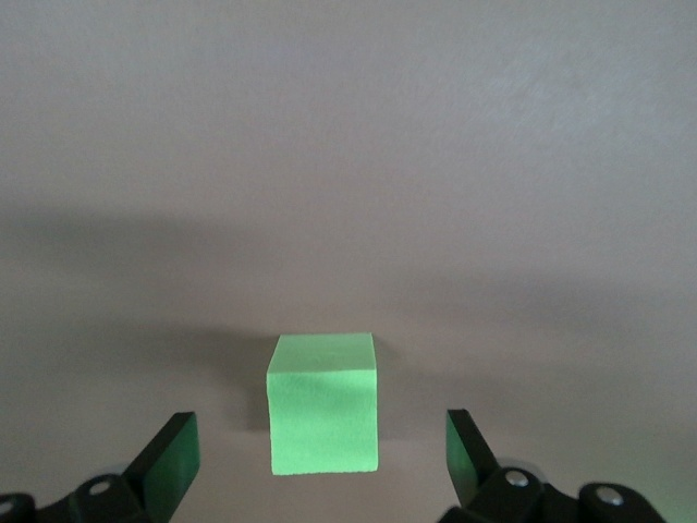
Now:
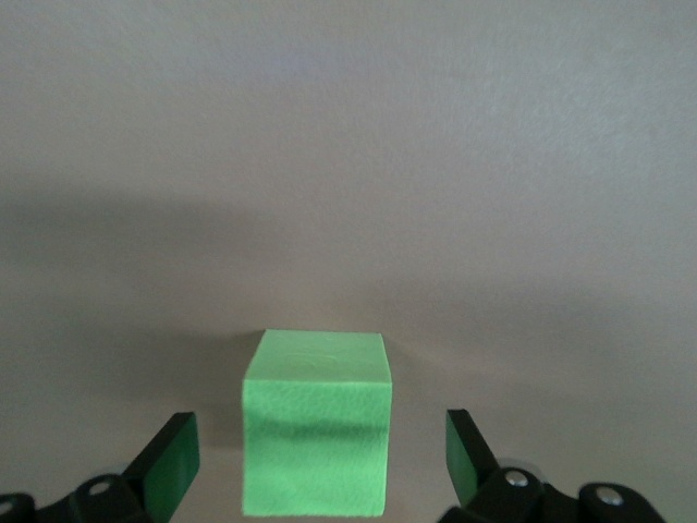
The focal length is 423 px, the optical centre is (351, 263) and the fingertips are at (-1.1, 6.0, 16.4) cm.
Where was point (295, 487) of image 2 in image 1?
[309, 452]
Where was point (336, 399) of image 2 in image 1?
[336, 384]
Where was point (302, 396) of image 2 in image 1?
[310, 383]
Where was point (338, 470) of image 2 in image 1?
[340, 437]
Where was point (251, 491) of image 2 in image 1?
[277, 457]
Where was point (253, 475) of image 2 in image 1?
[278, 444]
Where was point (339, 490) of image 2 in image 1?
[342, 453]
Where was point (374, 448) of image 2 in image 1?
[366, 419]
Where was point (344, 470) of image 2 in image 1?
[345, 437]
